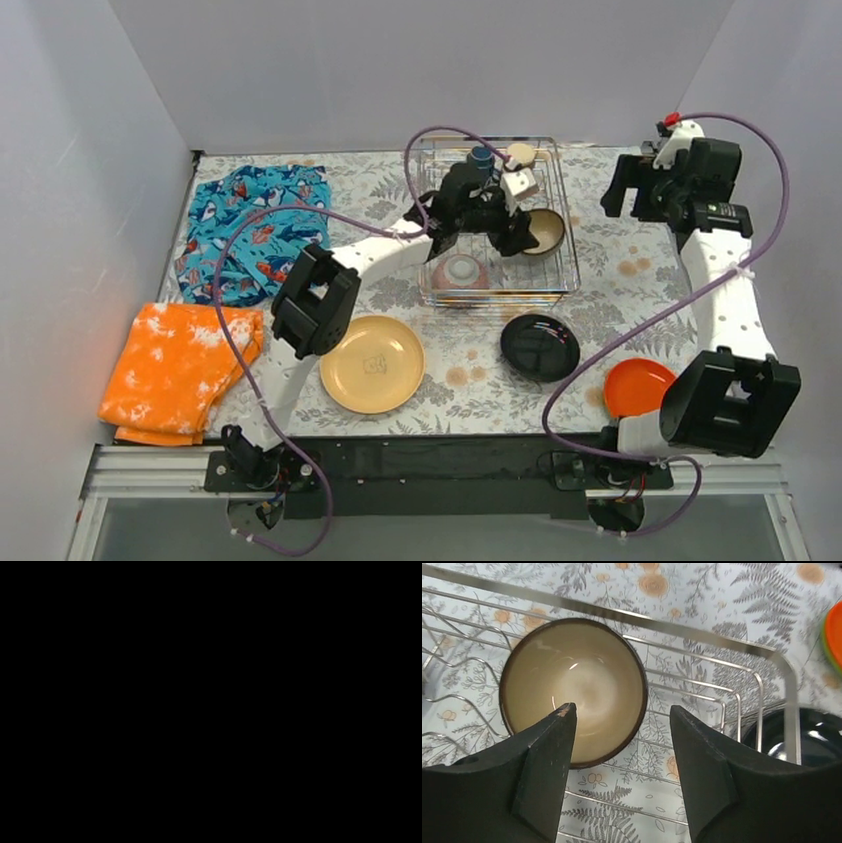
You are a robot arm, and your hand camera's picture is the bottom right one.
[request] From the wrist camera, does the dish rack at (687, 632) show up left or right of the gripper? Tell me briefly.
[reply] I'm going with right.
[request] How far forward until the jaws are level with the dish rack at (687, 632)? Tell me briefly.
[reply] Something like 8.0 centimetres.
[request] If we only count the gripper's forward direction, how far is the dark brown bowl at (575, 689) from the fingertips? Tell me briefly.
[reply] About 5.1 centimetres.
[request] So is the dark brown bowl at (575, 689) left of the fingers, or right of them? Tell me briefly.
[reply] Left for the dark brown bowl at (575, 689).
